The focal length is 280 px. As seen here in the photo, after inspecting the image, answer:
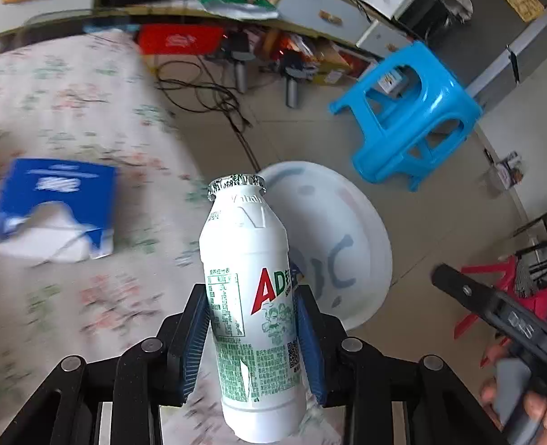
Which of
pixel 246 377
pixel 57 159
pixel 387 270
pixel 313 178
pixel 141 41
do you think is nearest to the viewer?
pixel 246 377

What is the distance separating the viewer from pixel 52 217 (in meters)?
0.145

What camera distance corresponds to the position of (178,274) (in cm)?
18.7

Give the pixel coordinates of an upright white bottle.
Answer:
(251, 306)

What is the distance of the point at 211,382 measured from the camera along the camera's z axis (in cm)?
16.2

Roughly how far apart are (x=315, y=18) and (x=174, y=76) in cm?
55.6

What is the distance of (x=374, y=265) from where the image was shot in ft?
1.026

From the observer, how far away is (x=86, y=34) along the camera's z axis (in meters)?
0.234

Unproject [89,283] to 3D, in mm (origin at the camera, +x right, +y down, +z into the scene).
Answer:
(-123, 41, 153)

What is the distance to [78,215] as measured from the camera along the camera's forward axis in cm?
15.1

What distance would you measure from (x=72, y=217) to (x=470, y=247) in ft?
5.115

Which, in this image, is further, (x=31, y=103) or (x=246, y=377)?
(x=31, y=103)

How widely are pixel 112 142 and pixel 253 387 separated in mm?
217

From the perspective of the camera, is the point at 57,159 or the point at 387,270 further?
the point at 387,270

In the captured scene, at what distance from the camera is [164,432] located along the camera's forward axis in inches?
5.17

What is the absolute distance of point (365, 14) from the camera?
83.3 centimetres

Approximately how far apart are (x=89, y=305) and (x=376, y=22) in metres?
1.293

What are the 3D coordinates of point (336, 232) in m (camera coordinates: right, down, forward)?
(0.084, 0.013, 0.363)
